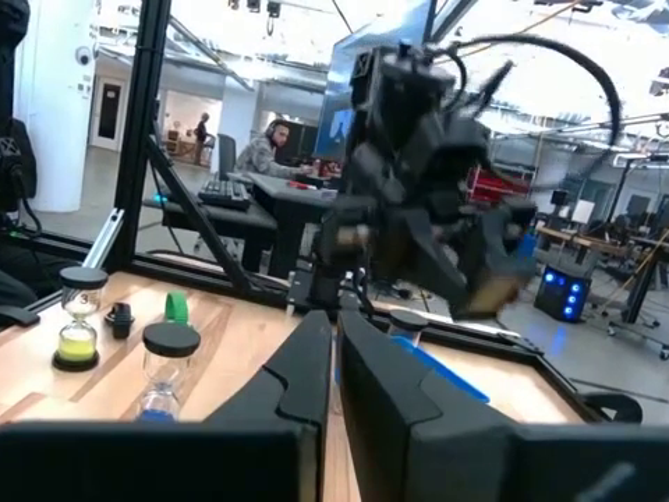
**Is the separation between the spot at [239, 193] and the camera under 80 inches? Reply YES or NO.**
YES.

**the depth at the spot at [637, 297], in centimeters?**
431.4 centimeters.

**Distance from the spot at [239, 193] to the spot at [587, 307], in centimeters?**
425.2 centimeters.

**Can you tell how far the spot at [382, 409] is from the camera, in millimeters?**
71 millimeters.

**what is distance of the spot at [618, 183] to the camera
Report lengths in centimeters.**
444.4 centimeters.

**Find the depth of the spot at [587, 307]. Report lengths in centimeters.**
455.3 centimeters.

